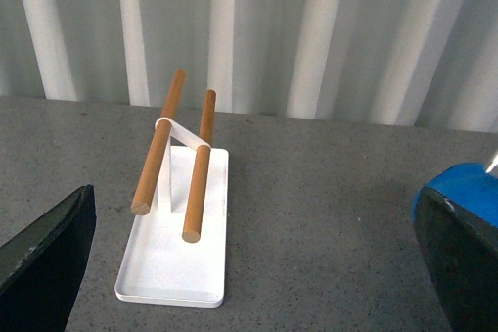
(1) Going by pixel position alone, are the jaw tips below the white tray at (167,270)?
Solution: No.
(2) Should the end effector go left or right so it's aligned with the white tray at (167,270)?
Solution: Left.
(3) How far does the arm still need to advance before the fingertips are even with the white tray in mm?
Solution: About 193 millimeters.
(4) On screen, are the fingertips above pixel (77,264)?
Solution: Yes.
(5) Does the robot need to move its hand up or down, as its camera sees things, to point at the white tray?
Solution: Down.
